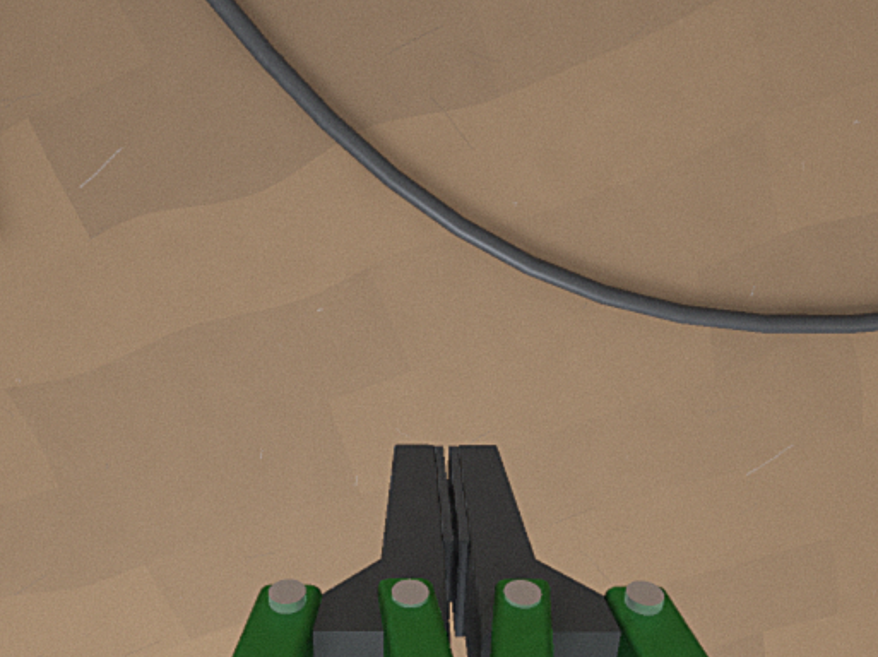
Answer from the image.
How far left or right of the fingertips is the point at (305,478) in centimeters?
Left 4.1 cm
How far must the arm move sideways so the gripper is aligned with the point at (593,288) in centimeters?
Right 5.9 cm
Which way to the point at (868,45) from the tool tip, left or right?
Right
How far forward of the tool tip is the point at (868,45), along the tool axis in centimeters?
15.9 cm
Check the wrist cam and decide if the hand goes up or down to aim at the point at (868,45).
Up
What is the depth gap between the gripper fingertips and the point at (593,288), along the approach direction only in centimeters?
14.9 cm
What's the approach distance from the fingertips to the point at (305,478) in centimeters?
15.1 cm
